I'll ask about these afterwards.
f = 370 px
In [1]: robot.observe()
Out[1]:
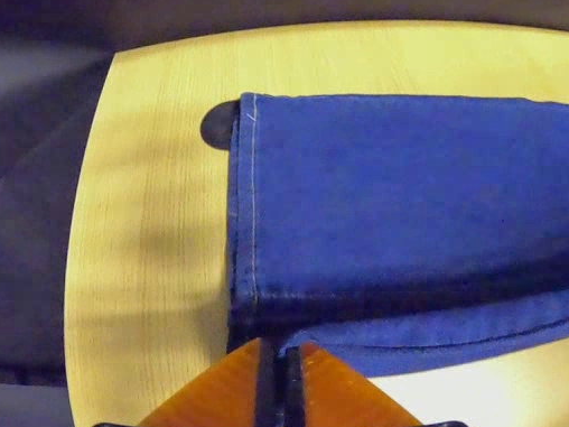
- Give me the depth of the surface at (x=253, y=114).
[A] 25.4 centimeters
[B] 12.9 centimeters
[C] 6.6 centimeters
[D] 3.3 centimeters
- A
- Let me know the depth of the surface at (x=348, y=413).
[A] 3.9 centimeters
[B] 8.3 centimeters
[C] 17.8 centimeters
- B
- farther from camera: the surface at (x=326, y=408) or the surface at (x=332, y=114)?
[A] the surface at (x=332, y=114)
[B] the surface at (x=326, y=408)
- A
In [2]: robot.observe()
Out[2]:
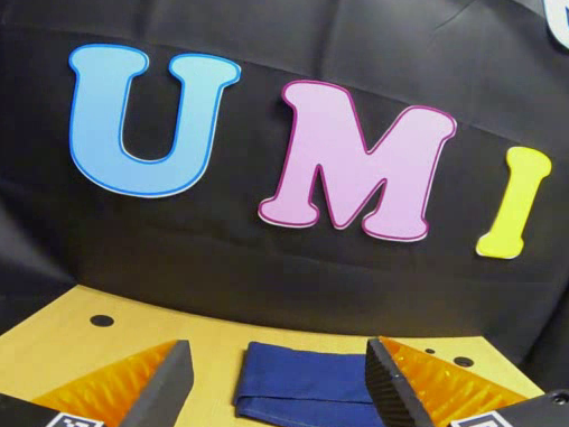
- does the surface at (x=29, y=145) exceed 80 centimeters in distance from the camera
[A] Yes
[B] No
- B
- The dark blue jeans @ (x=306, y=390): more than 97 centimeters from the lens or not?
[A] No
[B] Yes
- A
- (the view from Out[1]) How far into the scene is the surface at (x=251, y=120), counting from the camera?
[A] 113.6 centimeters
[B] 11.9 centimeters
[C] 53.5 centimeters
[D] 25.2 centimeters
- D
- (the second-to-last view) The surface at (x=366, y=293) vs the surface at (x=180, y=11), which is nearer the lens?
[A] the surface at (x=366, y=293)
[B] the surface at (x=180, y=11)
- A
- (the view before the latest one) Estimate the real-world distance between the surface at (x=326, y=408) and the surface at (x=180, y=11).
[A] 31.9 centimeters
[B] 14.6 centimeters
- A
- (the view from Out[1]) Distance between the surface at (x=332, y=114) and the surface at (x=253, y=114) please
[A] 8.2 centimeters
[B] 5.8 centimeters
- B
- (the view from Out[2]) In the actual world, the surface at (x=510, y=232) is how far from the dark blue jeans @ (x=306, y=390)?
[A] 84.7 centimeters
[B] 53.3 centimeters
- B
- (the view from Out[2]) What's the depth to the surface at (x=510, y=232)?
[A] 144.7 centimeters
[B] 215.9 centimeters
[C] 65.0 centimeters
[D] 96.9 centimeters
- C
